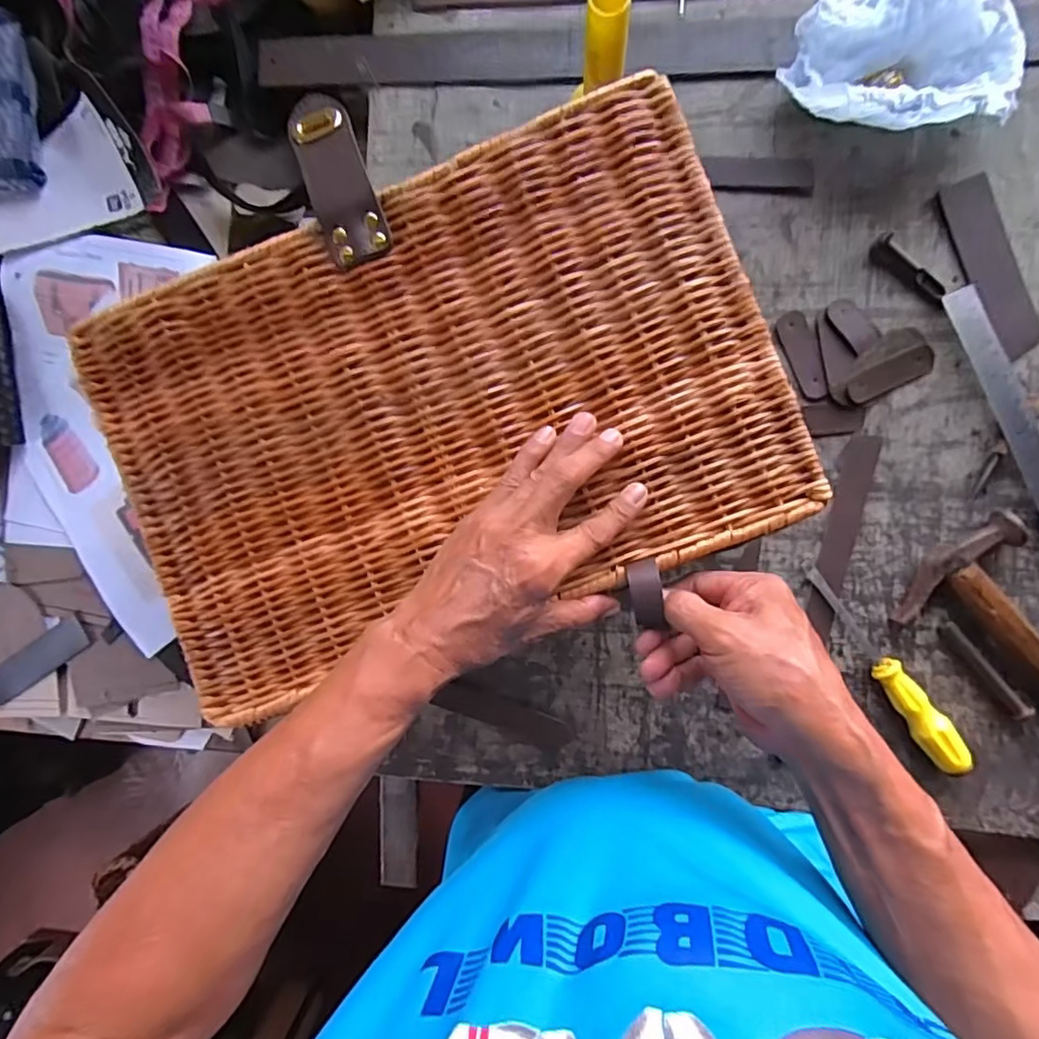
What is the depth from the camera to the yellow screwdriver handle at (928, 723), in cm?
48.6
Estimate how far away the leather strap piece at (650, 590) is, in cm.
35.0
